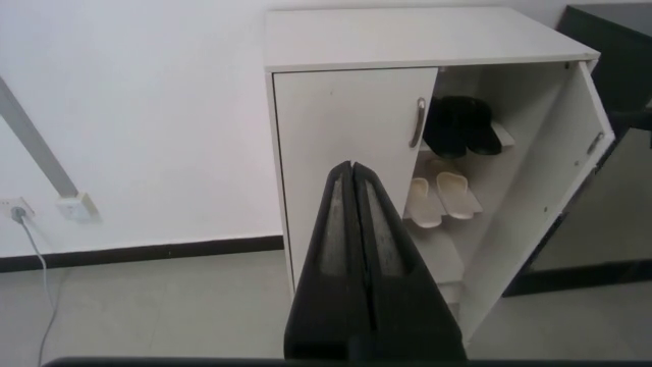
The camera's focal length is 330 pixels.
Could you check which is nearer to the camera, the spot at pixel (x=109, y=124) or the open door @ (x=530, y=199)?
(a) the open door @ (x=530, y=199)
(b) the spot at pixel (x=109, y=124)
a
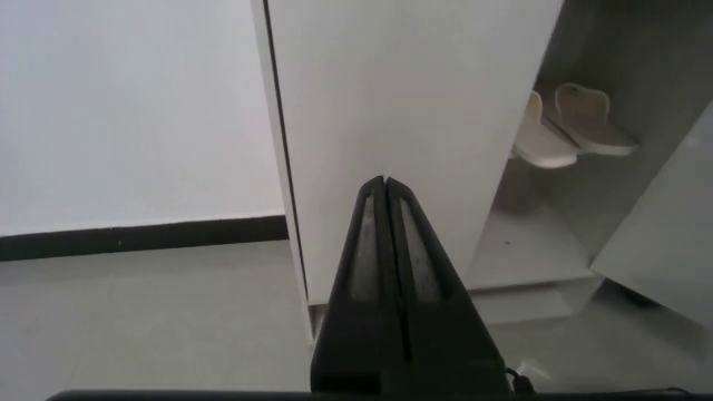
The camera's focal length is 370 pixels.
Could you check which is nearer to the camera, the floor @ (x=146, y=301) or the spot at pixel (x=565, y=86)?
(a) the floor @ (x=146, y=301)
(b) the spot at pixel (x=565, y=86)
b
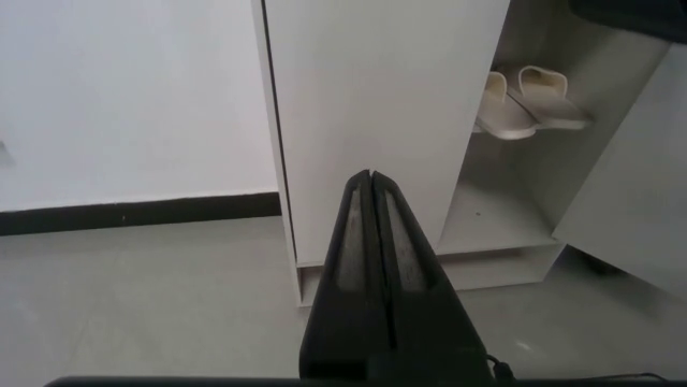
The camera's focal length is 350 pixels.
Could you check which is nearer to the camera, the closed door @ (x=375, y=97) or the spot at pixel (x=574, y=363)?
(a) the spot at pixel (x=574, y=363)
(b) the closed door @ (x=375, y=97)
b
